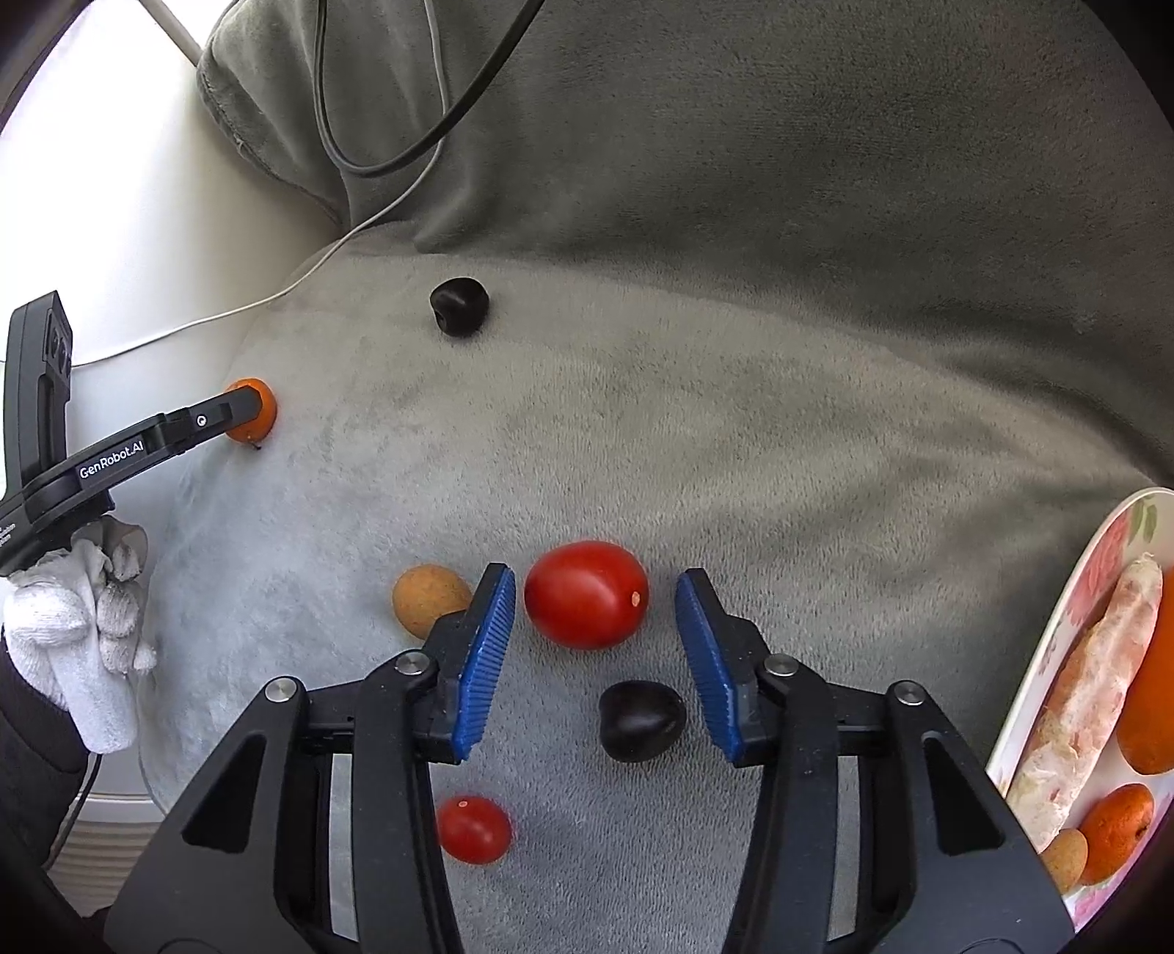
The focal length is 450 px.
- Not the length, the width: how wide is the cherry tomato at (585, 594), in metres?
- 0.033 m
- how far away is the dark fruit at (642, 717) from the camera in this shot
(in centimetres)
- 10.1 cm
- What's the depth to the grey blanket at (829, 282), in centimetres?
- 15.2 cm
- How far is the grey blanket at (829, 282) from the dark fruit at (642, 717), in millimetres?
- 167 mm
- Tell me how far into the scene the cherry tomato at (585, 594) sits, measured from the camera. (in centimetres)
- 10.7 cm
